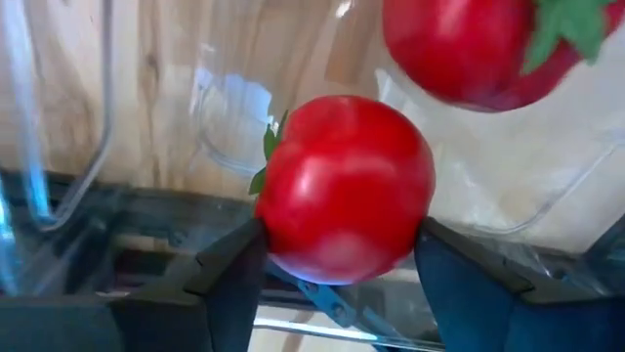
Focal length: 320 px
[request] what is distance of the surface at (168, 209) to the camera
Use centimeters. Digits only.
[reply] 17.9
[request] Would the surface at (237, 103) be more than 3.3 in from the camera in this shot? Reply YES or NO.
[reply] YES.
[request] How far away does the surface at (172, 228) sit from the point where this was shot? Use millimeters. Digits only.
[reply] 182
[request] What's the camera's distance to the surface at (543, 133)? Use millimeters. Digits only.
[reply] 173
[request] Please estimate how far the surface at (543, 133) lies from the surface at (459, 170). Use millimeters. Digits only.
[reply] 48
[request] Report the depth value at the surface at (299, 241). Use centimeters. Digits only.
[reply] 9.4
